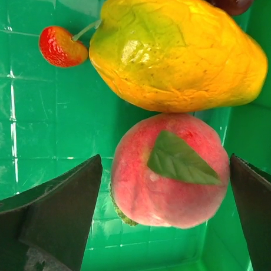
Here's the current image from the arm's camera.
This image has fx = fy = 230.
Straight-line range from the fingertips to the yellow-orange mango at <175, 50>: 72 mm.
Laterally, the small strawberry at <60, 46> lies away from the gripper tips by 60 mm left.
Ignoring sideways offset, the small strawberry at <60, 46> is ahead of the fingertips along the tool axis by 41 mm.
